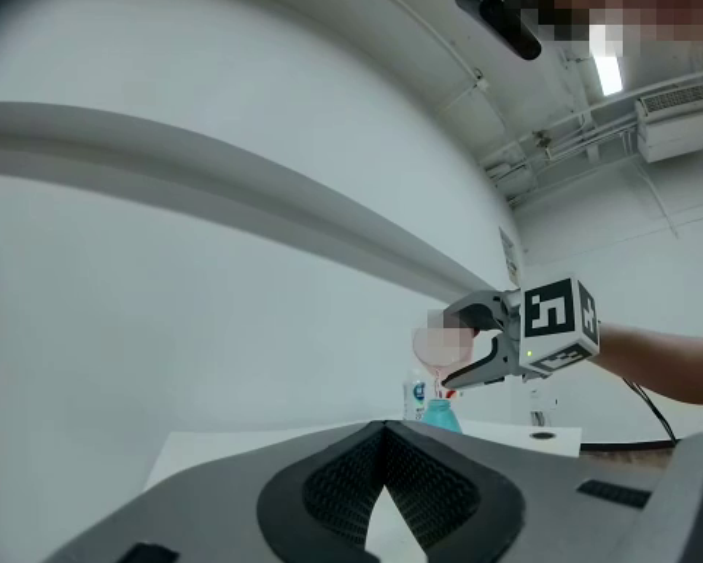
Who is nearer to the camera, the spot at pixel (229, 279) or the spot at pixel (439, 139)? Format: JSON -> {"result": "spot at pixel (229, 279)"}
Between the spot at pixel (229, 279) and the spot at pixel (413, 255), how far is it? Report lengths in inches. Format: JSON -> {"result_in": 31.6}
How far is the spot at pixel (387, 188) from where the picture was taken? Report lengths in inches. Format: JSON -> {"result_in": 36.0}
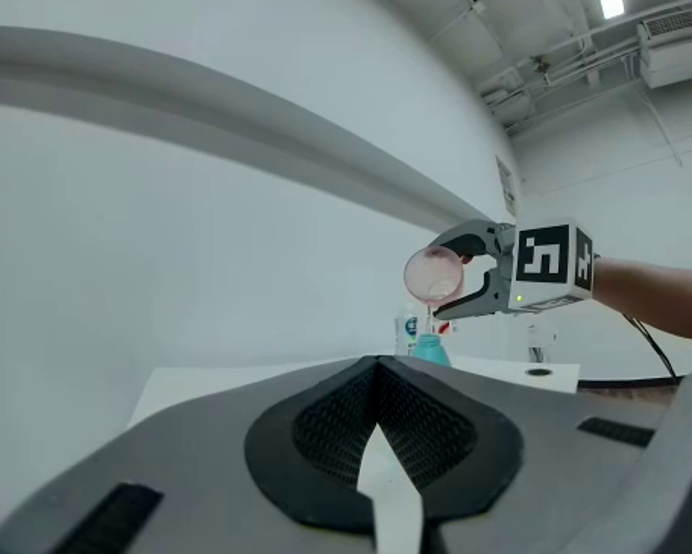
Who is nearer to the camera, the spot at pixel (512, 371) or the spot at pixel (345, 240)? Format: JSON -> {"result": "spot at pixel (512, 371)"}
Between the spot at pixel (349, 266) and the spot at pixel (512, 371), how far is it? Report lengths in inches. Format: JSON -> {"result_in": 24.0}
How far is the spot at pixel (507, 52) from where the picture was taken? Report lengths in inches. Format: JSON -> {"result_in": 47.3}
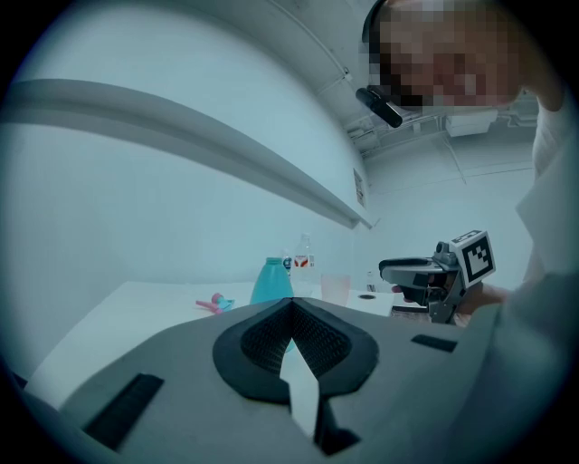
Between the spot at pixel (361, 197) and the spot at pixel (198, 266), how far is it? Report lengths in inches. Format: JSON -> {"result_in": 88.8}
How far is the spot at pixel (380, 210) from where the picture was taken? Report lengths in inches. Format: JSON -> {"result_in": 90.3}
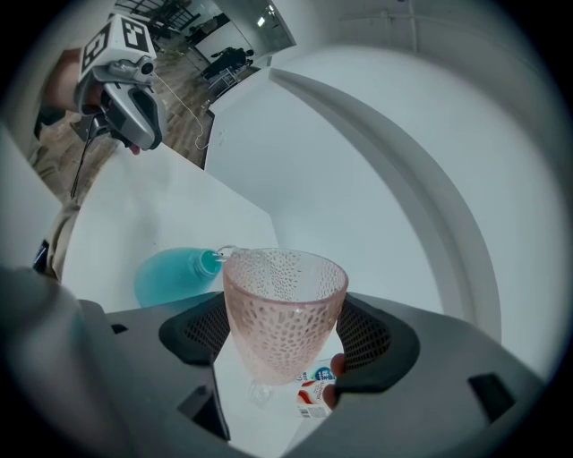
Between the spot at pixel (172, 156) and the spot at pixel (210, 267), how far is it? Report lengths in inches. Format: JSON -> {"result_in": 13.0}
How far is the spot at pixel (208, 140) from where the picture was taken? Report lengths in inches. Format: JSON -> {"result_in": 67.3}
